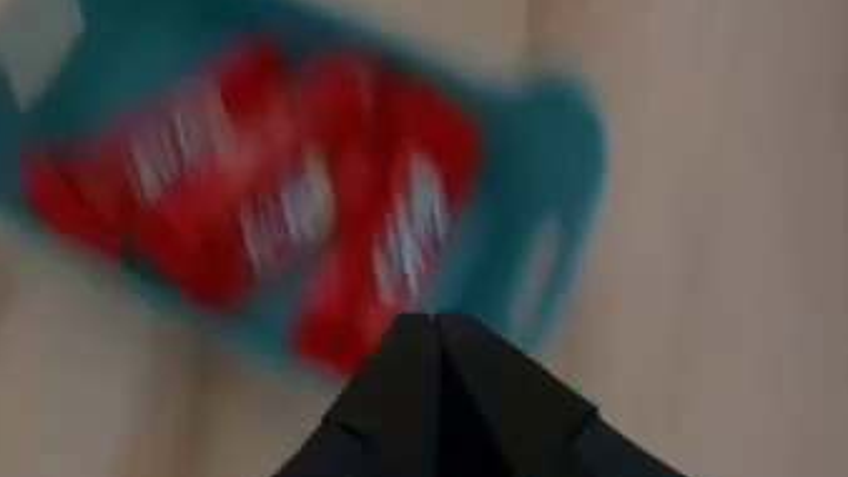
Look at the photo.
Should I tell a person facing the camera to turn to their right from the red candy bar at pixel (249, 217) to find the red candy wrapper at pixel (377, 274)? no
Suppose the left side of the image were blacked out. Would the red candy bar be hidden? yes
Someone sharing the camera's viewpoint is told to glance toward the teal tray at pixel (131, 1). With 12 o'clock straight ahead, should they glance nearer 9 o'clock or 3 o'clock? 9 o'clock
